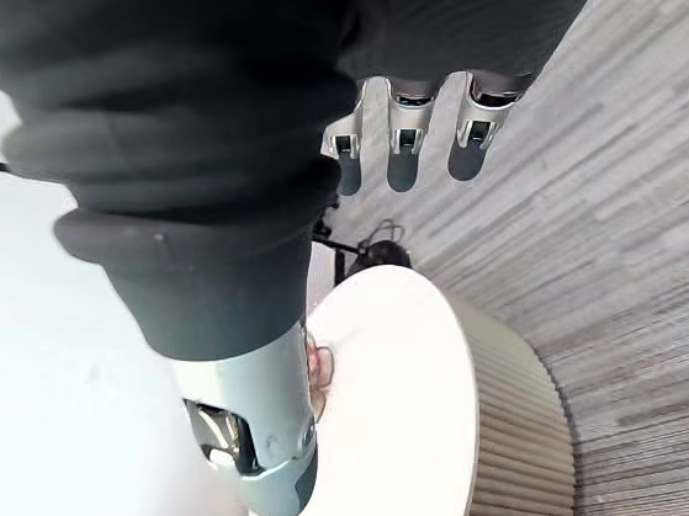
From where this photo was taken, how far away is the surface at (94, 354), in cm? 75 cm from the camera.
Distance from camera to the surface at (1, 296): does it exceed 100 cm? No.
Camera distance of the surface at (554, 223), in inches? The surface at (554, 223) sits about 29 in away.
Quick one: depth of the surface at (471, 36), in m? About 0.06 m.
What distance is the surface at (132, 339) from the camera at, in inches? Its depth is about 32 in.
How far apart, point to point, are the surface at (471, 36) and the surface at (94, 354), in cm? Just about 90 cm.
